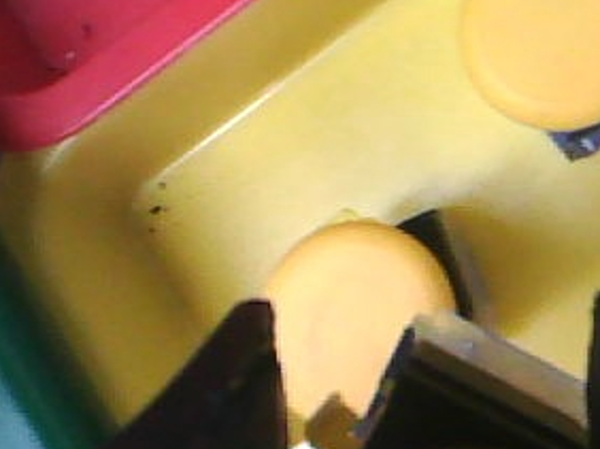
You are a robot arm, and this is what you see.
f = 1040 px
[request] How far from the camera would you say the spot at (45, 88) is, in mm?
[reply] I'd say 264 millimeters.
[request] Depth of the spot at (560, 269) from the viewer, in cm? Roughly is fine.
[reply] It's about 26 centimeters away.
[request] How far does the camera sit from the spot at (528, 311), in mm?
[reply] Maybe 260 millimeters.
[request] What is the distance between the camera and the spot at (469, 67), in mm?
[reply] Roughly 192 millimeters from the viewpoint.
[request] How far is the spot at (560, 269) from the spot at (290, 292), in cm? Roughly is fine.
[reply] Best guess: 9 centimeters.
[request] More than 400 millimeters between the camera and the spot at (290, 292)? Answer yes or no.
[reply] no
